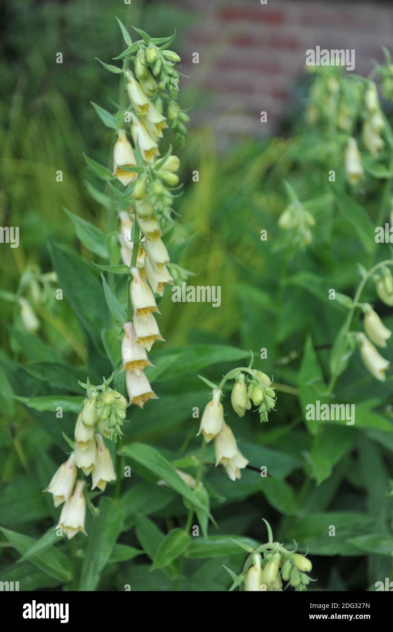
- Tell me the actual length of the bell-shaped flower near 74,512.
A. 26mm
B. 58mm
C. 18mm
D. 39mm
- D
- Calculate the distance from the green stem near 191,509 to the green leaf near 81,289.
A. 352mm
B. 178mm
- B
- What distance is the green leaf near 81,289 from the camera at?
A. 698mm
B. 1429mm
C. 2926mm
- A
